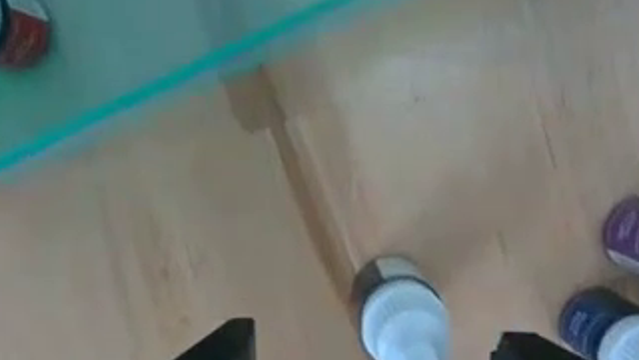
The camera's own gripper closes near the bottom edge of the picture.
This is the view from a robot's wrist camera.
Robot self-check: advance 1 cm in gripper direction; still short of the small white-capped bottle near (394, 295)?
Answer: Yes.
